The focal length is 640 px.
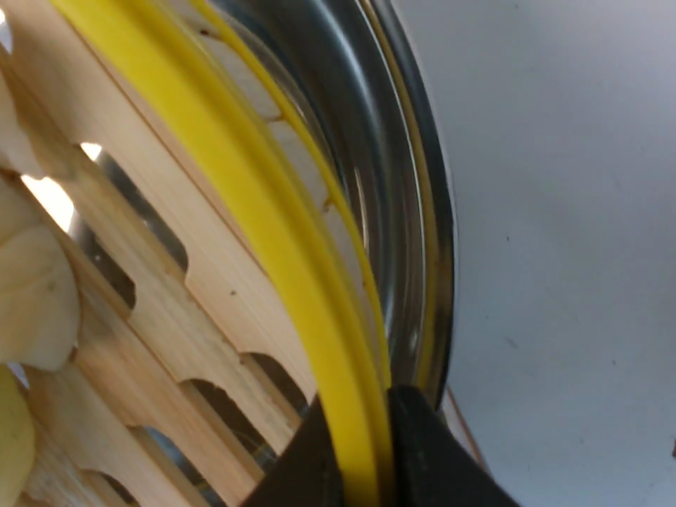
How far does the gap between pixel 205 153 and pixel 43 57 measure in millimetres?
60

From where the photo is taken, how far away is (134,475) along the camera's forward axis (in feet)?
0.416

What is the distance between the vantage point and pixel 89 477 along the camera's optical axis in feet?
0.430

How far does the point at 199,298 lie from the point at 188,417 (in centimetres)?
2.5

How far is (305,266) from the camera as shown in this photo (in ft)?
0.223

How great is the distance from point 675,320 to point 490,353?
6.2 centimetres

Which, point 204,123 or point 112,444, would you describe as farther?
point 112,444

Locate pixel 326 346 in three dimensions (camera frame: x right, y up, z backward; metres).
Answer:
(-0.001, -0.011, -0.074)

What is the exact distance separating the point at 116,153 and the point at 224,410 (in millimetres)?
50

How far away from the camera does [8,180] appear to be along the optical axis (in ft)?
0.374

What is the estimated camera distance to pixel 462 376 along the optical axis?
231 millimetres

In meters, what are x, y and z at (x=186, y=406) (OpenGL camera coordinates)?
(-0.028, -0.029, -0.120)

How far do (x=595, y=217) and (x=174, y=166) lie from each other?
16.0cm

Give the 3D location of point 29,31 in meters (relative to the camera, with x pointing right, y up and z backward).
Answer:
(-0.050, 0.036, -0.106)

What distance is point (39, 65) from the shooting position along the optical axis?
10.8 centimetres

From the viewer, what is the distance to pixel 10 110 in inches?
4.35

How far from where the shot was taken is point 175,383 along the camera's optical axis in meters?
0.119

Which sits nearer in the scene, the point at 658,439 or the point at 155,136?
the point at 155,136

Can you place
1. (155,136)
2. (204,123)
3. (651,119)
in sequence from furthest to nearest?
(651,119), (155,136), (204,123)

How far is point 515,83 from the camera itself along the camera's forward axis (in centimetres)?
22.2

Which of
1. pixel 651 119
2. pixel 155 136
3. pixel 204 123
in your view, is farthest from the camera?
pixel 651 119

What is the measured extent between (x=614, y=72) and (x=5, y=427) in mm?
204
